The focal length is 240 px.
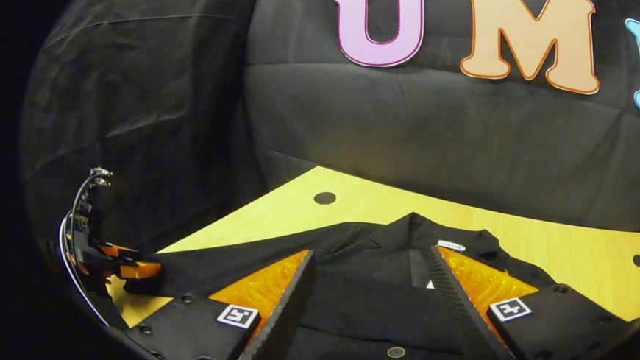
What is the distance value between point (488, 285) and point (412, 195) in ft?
1.731

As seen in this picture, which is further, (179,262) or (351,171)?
(351,171)

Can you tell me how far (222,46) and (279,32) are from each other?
24.7 cm

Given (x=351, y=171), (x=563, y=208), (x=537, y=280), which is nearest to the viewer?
(x=537, y=280)

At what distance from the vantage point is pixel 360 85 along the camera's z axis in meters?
0.611

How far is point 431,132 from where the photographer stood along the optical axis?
1.776 ft

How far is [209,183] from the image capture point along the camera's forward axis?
37.88 inches

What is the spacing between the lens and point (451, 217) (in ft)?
1.567

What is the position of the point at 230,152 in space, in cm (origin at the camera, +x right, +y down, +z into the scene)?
(-40.0, -13.6, 102.2)

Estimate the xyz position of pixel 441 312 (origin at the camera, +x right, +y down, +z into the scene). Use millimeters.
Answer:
(159, 217, 263)

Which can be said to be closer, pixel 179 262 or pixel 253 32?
pixel 179 262

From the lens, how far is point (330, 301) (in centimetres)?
32.4

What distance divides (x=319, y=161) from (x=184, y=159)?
52.3cm

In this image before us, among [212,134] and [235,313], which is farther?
[212,134]

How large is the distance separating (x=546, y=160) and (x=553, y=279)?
30.8 cm

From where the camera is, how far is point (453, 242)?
0.382 metres

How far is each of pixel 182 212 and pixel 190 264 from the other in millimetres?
561

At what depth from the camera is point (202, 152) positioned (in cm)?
89.2

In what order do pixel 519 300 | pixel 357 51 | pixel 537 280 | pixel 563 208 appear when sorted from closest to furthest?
1. pixel 519 300
2. pixel 537 280
3. pixel 563 208
4. pixel 357 51

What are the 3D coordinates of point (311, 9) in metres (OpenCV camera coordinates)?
(-0.059, -0.611, 0.597)

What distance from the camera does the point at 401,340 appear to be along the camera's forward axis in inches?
9.47

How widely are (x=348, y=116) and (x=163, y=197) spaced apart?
74.4cm

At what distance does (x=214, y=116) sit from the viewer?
88.7cm
